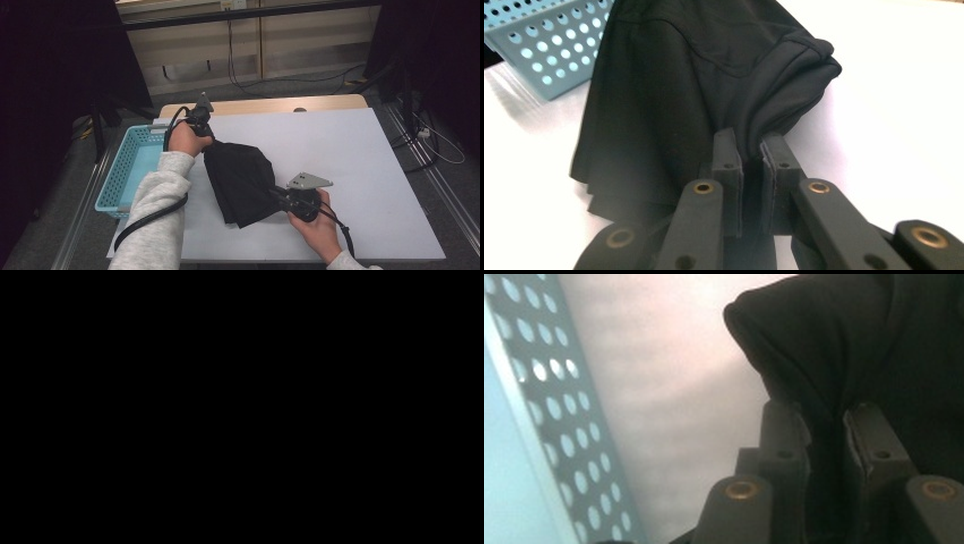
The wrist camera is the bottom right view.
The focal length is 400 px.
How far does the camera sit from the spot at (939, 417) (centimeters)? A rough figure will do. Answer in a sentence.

Measured from the camera, the spot at (939, 417) is 15 cm away.

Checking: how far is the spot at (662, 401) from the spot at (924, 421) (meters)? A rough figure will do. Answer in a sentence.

In the real scene, the spot at (662, 401) and the spot at (924, 421) are separated by 0.13 m, point to point.

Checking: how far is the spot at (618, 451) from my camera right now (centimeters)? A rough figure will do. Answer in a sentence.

The spot at (618, 451) has a depth from the camera of 22 cm.

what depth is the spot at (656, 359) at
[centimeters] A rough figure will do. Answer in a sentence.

In camera coordinates, the spot at (656, 359) has a depth of 21 cm.

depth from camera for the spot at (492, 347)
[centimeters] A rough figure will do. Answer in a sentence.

The z-distance from the camera to the spot at (492, 347) is 13 cm.

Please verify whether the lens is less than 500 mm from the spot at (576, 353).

yes

